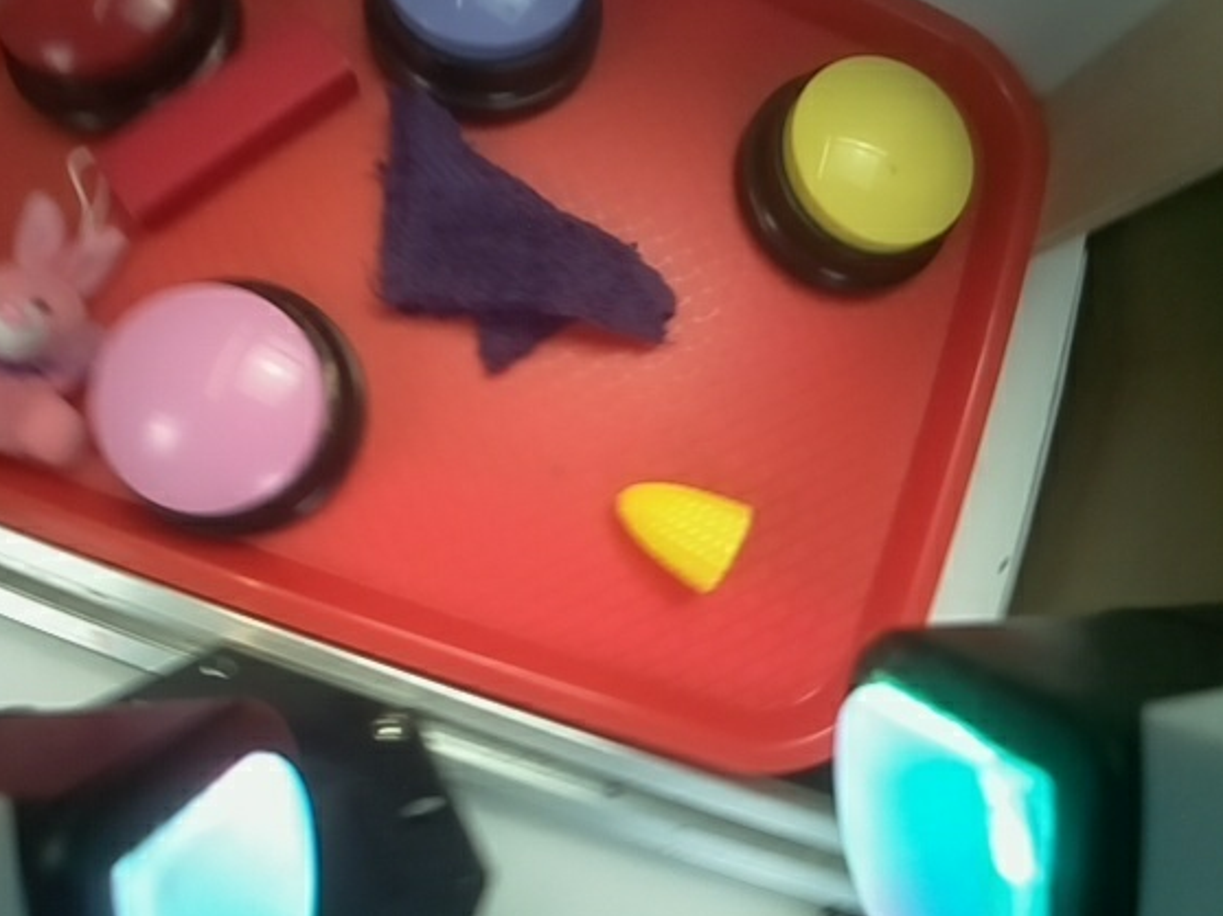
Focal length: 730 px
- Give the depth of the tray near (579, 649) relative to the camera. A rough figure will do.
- About 25 cm.
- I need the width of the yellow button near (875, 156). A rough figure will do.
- About 7 cm.
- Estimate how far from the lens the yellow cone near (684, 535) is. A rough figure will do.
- About 23 cm.
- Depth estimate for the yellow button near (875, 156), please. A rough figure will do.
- About 24 cm.
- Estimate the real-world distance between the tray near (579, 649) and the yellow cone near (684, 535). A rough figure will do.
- About 6 cm.
